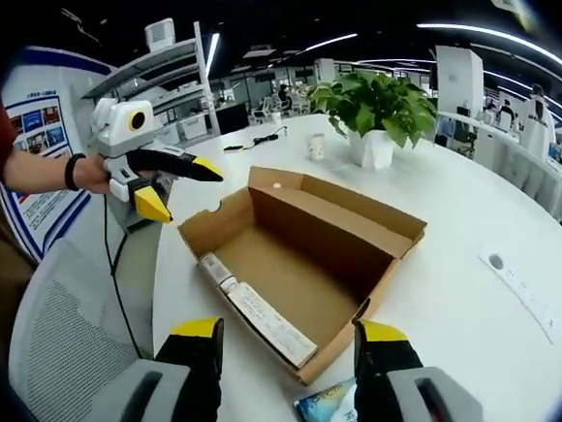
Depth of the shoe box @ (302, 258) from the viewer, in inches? 12.8
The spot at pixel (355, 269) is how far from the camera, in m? 0.248
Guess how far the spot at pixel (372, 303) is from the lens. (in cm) 17.2
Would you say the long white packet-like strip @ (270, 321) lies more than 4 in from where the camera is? yes
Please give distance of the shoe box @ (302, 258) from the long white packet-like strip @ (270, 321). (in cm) 15.4
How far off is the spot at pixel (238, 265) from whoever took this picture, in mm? 332
